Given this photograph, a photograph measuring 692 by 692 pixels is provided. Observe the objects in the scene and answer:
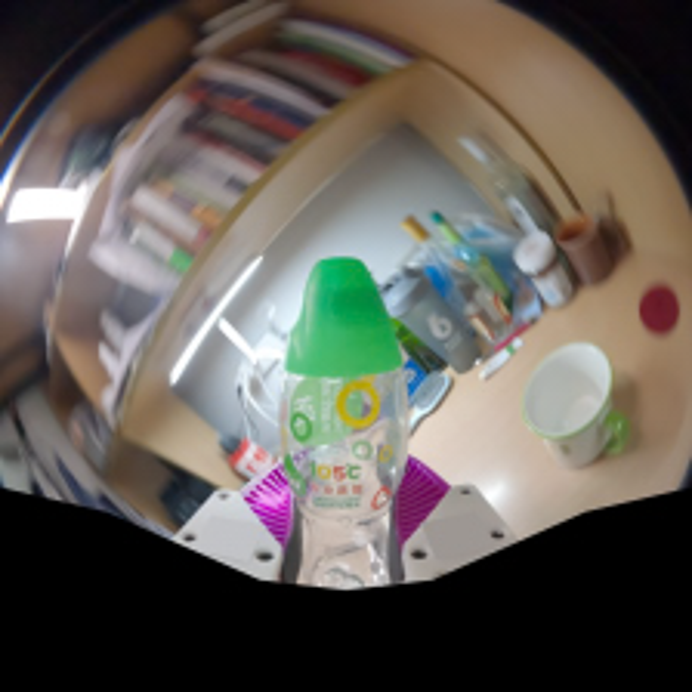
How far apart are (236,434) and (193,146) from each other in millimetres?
839

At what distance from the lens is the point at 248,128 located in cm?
30.6

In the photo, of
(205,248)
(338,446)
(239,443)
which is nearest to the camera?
(338,446)

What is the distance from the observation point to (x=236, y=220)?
31.8 centimetres

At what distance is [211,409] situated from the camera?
81.4 centimetres

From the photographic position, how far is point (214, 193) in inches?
13.29

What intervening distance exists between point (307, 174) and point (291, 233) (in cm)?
29.7

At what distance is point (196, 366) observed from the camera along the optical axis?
77.4cm

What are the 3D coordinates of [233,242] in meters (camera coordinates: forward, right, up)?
(0.369, -0.173, 0.157)

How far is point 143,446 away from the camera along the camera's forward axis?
18.65 inches

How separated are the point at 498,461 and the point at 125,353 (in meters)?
0.513

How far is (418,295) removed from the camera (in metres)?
0.419

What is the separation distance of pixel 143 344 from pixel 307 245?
504 millimetres

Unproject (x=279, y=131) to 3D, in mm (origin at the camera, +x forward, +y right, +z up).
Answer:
(298, -100, 319)

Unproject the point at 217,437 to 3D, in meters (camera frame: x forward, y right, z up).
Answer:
(0.702, -0.380, -0.273)

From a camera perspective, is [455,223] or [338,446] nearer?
[338,446]

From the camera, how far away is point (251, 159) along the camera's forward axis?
0.327 metres

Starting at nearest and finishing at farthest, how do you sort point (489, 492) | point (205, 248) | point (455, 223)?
point (489, 492)
point (205, 248)
point (455, 223)

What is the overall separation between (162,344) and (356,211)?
56.0 centimetres

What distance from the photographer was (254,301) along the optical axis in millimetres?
726

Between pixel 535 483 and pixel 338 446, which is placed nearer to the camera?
pixel 338 446

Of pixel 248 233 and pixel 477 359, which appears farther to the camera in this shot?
pixel 477 359

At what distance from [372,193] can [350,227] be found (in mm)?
114
